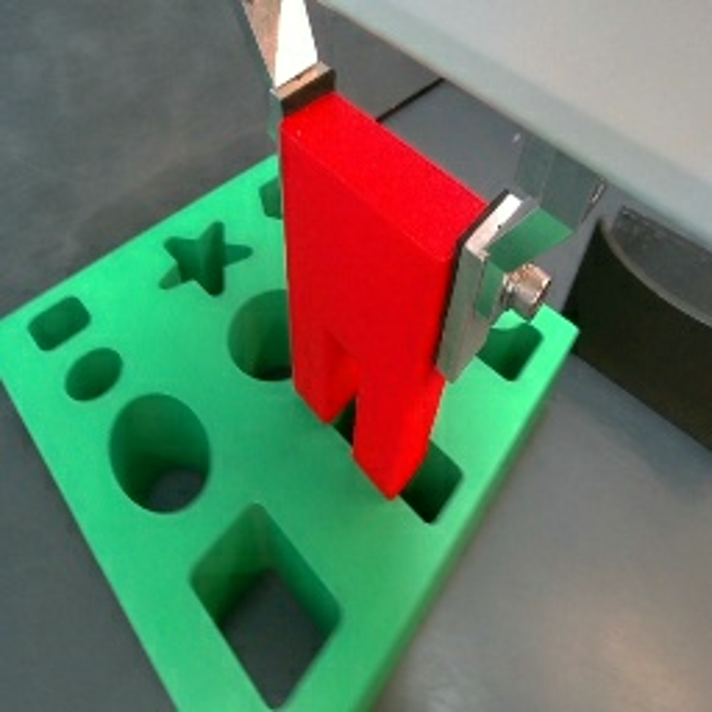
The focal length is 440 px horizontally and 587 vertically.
Who's farther from the camera here, the spot at pixel [57, 84] or the spot at pixel [691, 579]?
A) the spot at pixel [57, 84]
B) the spot at pixel [691, 579]
A) the spot at pixel [57, 84]
Who's farther from the camera here, the spot at pixel [443, 596] or the spot at pixel [62, 87]?
A) the spot at pixel [443, 596]
B) the spot at pixel [62, 87]
B) the spot at pixel [62, 87]
Who's farther from the camera here, the spot at pixel [190, 45] or the spot at pixel [290, 593]?
A) the spot at pixel [190, 45]
B) the spot at pixel [290, 593]
A) the spot at pixel [190, 45]
Now find how far the spot at pixel [57, 84] is from the spot at pixel [546, 593].
A) 18 cm
B) 82 cm
C) 9 cm
D) 39 cm
D) 39 cm
Give me the direct distance from the spot at pixel [691, 579] to the spot at pixel [62, 87].
A) 45 cm
B) 134 cm
C) 77 cm
A) 45 cm
How far does the spot at pixel [546, 593] lie from the point of view of this shot?
A) 9 cm
B) 5 cm
C) 14 cm
D) 22 cm
D) 22 cm
